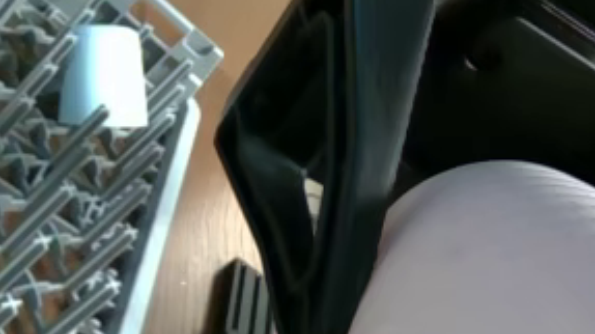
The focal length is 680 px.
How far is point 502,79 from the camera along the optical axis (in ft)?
0.51

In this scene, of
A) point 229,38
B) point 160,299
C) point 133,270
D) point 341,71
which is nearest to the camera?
point 341,71

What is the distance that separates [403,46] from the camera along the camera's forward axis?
12.8 centimetres

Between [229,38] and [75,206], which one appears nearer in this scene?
[75,206]

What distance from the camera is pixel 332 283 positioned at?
10.4 cm

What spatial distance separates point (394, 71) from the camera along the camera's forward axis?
0.12 meters

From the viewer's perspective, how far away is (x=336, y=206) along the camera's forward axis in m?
0.11

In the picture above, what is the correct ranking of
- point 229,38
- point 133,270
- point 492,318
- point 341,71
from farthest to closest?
point 229,38, point 133,270, point 341,71, point 492,318

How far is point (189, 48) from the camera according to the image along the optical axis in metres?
0.75

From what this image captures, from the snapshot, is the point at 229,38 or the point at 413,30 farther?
the point at 229,38

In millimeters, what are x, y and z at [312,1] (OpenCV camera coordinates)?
(3, -33, 137)

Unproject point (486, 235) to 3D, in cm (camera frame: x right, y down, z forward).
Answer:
(2.7, 1.0, 9.6)

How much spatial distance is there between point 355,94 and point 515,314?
0.183ft

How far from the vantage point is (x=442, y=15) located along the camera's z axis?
0.512 ft

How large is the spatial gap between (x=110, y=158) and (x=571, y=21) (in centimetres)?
54.0

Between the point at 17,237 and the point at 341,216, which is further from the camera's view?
the point at 17,237

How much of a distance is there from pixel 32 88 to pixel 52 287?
0.19 meters

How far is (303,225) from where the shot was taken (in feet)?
0.43

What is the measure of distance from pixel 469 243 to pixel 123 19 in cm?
66.0

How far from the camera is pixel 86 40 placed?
1.907ft

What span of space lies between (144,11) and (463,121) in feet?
2.03

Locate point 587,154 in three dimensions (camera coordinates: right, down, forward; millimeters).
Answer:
(72, -3, 164)

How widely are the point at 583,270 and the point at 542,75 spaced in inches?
3.45
